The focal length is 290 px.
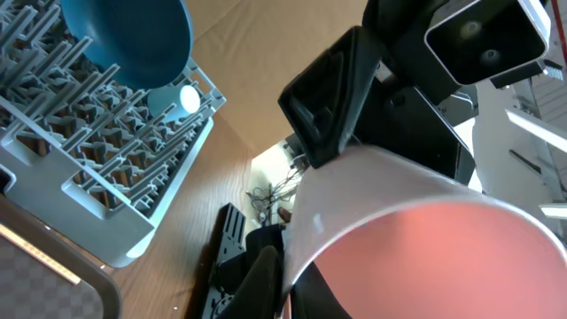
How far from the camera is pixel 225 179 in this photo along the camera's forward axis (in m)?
0.76

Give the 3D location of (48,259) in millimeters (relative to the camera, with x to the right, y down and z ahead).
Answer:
(-272, 114, 326)

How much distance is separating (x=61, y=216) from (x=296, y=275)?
38.7 centimetres

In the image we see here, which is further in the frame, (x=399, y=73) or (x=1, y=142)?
(x=1, y=142)

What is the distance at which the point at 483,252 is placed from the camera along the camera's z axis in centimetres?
10.3

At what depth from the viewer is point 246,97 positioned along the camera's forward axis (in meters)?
0.94

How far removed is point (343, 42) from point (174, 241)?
0.47 metres

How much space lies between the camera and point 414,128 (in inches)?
7.12

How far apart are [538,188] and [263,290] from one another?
4733 millimetres

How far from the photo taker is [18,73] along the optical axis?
393 mm

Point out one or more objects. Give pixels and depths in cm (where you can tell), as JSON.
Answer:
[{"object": "pinkish-white cup", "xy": [400, 239], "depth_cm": 12.9}, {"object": "dishwasher rack", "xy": [105, 159]}]

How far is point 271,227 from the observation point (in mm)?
478

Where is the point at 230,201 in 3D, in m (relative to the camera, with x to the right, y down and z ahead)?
(-0.138, 0.105, 0.726)

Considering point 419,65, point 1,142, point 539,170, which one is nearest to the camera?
point 419,65

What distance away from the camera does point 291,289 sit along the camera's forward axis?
0.07 m

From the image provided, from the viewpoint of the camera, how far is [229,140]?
0.91 metres

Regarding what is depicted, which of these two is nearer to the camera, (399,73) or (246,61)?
(399,73)

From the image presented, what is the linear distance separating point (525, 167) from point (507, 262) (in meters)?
4.43
